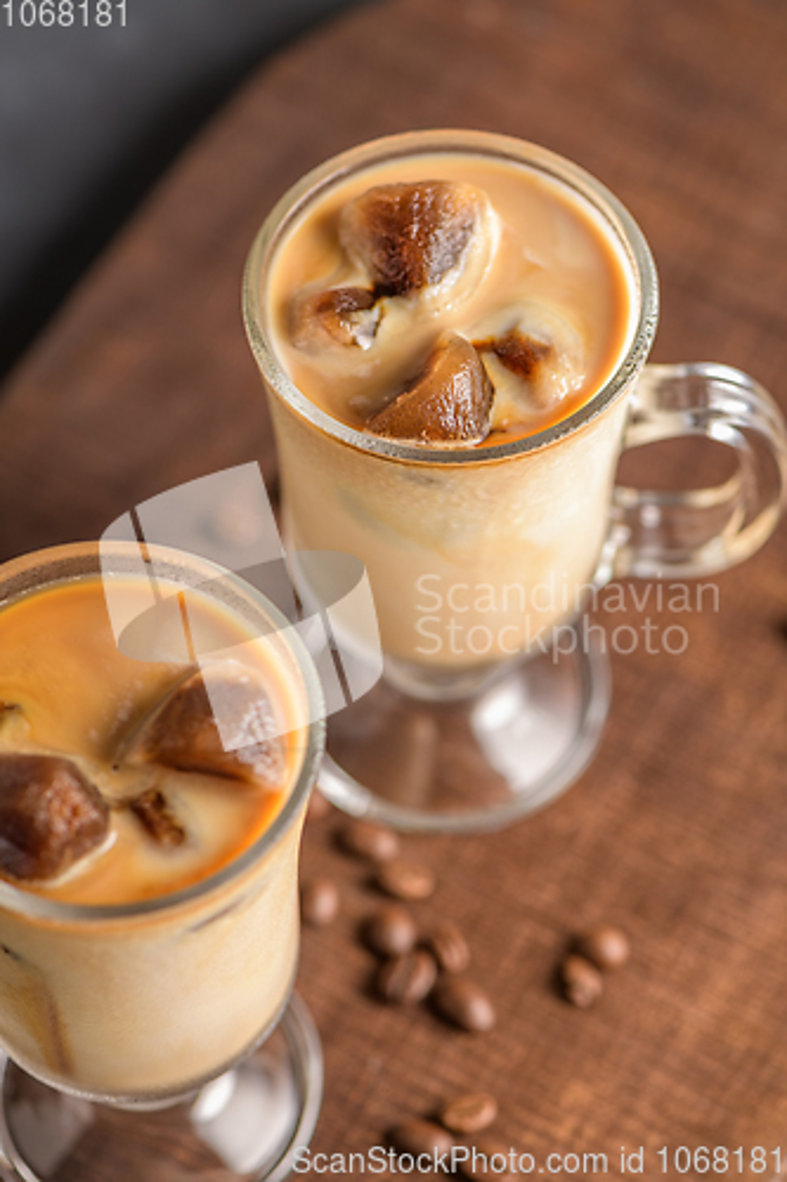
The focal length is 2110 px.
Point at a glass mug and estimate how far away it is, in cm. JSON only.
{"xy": [504, 528], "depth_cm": 38.0}
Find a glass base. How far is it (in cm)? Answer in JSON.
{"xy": [473, 743], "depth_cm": 46.8}
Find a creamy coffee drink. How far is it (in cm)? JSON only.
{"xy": [445, 384], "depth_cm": 36.2}
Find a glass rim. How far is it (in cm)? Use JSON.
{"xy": [433, 147], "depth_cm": 40.3}
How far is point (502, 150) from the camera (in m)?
0.40
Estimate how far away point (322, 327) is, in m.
0.38
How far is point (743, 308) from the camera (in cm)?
49.5
